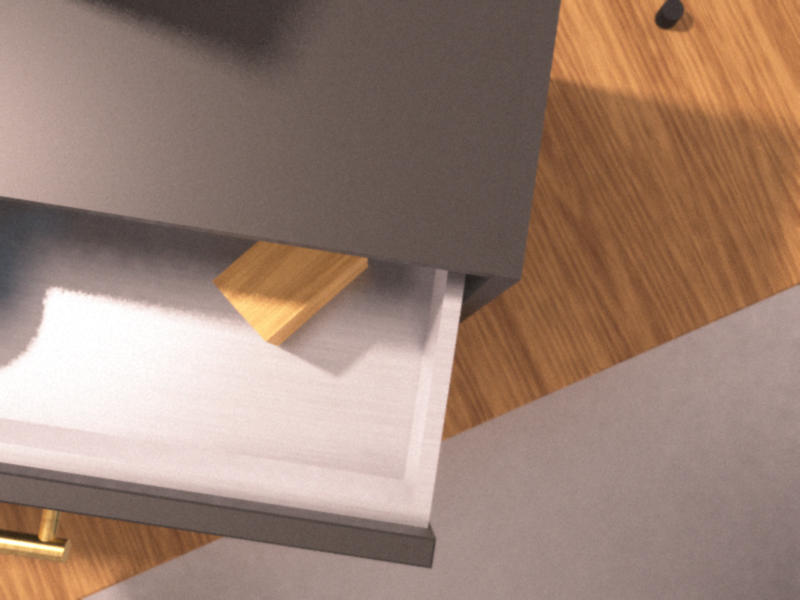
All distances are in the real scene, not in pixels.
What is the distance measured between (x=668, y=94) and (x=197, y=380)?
1.394ft

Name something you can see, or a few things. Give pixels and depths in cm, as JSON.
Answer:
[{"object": "cap", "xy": [669, 14], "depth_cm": 68.9}]

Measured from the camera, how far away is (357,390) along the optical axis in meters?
0.509

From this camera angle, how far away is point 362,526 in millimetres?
370

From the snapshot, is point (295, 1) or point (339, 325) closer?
point (295, 1)

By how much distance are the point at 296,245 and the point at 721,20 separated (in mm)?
487

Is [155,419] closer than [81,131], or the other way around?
[81,131]

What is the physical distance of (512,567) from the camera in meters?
1.278

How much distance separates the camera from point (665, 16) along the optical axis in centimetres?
68.8

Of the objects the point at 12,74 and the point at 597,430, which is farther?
the point at 597,430

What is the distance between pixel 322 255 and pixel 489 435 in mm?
880

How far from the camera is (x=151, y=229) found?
1.685ft

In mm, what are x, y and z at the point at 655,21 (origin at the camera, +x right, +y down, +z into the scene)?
(197, -215, 707)

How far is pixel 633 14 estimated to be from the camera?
2.323 ft

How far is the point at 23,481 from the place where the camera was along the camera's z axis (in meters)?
0.365

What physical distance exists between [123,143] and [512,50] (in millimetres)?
161

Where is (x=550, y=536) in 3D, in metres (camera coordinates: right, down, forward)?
(0.211, 0.332, 1.284)

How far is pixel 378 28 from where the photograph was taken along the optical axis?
0.373m
